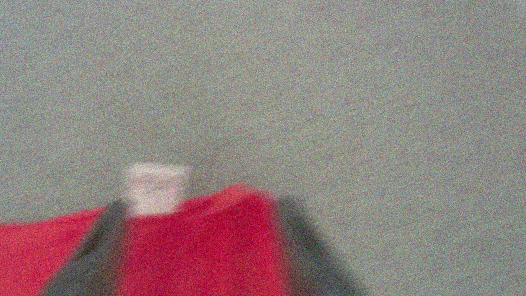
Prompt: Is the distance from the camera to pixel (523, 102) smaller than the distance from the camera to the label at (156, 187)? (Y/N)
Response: N

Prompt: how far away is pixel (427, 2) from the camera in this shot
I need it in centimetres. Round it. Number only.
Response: 30

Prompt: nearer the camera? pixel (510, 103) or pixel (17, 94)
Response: pixel (17, 94)

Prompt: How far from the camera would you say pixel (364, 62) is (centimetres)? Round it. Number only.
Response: 26

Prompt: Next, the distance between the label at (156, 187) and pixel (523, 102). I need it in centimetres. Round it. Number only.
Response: 25

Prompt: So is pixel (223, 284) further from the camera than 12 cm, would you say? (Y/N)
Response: Y

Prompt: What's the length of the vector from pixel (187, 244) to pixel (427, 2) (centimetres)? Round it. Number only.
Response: 26

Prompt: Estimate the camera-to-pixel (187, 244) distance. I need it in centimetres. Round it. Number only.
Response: 17

